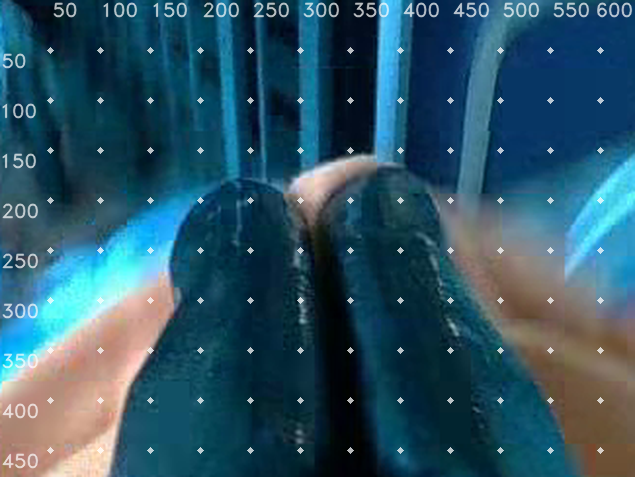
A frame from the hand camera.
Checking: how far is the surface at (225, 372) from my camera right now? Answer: Around 62 mm
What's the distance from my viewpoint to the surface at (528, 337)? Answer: Around 110 mm
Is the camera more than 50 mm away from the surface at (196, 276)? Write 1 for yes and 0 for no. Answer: 1
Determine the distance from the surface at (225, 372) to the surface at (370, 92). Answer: Around 944 mm
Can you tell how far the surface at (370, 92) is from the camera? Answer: Around 984 mm
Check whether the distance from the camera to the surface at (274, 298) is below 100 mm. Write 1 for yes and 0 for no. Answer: 1
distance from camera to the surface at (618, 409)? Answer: Around 108 mm
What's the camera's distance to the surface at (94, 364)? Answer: Around 111 mm
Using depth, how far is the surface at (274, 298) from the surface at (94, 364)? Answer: Around 51 mm
